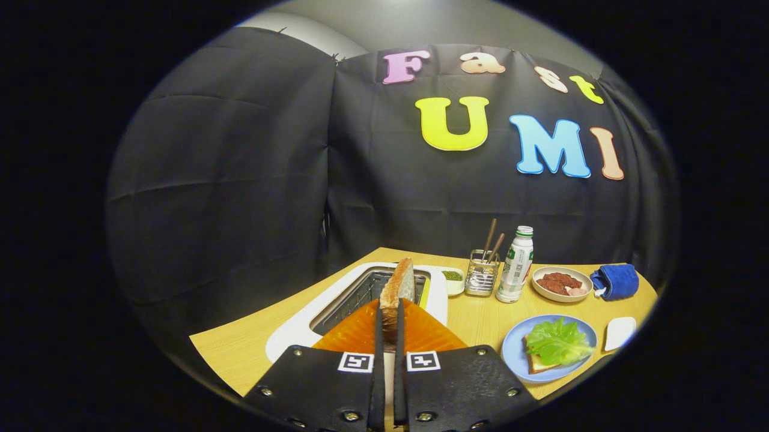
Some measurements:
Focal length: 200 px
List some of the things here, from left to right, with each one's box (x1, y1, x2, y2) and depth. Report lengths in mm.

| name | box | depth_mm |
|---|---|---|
| colorful foam letter | [415, 97, 489, 151] | 734 |
| small white bowl | [445, 268, 465, 296] | 449 |
| metal wire basket | [464, 250, 500, 296] | 422 |
| white bottle | [496, 226, 533, 303] | 350 |

